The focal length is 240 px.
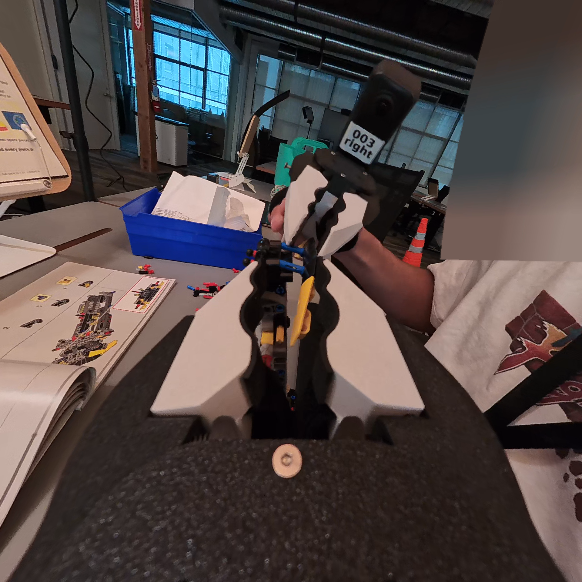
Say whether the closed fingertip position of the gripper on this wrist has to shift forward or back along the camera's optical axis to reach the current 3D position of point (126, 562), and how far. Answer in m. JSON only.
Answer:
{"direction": "back", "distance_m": 0.115}

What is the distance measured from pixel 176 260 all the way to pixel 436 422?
0.584 m

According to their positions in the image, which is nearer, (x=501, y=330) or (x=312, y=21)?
(x=501, y=330)

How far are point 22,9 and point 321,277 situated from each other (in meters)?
5.636

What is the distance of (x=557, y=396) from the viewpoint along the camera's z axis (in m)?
0.192

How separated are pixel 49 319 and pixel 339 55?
677.4 centimetres

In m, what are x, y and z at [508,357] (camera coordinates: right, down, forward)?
(0.209, 0.064, 0.235)

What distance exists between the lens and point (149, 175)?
3761 millimetres

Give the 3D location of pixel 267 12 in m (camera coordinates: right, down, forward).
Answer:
(-0.433, -5.126, 4.496)

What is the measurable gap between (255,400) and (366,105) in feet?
0.840

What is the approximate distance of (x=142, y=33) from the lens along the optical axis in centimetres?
319.1

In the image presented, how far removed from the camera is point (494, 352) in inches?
9.77

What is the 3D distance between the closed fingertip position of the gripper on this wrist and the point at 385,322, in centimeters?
7.5

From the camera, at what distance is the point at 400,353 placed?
79 mm

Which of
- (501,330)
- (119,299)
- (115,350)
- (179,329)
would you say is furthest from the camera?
(119,299)

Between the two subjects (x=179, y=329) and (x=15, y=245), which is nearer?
(x=179, y=329)

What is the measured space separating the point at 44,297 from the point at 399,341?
1.647 ft

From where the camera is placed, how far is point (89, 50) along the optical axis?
3903 mm

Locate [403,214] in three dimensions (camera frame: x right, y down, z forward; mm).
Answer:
(2143, -1466, 4659)

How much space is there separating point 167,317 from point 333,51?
21.130ft

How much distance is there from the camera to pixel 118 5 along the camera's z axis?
429.5 centimetres

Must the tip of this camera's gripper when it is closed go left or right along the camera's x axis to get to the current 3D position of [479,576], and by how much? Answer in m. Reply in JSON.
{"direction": "right", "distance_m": 0.028}

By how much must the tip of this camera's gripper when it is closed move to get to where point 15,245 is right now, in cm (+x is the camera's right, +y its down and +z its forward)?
(-51.9, -7.2, 30.8)

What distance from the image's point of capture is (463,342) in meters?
0.284

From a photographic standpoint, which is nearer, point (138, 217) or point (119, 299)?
point (119, 299)

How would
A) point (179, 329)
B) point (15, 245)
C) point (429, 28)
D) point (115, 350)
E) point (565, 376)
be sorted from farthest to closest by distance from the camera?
point (429, 28) → point (15, 245) → point (115, 350) → point (565, 376) → point (179, 329)

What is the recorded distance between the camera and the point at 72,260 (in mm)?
470
